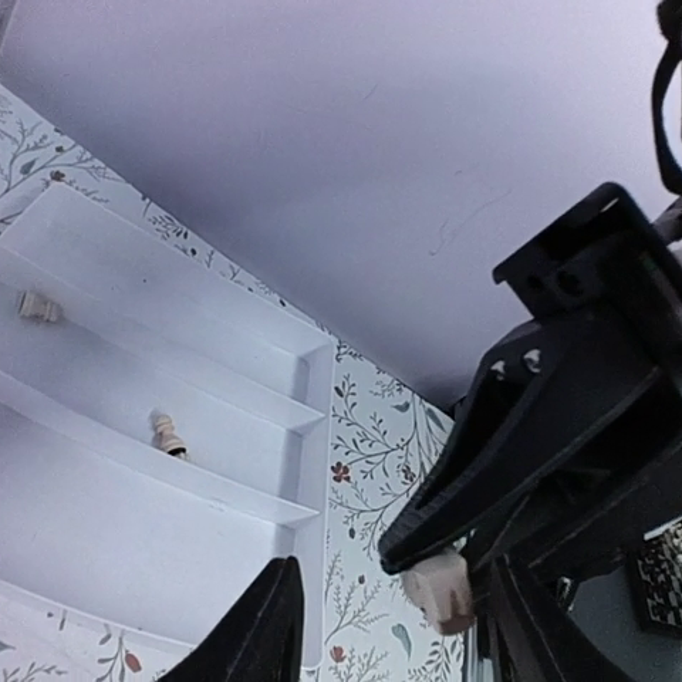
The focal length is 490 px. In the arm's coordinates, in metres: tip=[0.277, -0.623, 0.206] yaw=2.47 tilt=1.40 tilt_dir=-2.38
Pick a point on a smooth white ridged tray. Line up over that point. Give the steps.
Smooth white ridged tray: at (145, 540)
Spot straight below the gripper: (150, 666)
Gap right in the picture ≈ -0.021 m
Gap up in the picture ≈ 0.069 m
Picture right, in the arm's axes = (cos(yaw), sin(yaw)) = (cos(2.47), sin(2.47)) = (-0.783, 0.622)
Picture up, in the arm's axes = (-sin(yaw), cos(yaw)) = (-0.622, -0.783)
Move = gap right × picture right + gap up × picture up = -0.021 × (-0.783, 0.622) + 0.069 × (-0.622, -0.783) = (-0.026, -0.067) m
Target = tip + move = (0.277, -0.623) + (-0.026, -0.067) = (0.251, -0.690) m
Length of the move = √((-0.026)² + (-0.067)²) = 0.072 m
Lined up to begin with (within 0.02 m)? 0.072 ≥ 0.02, so no
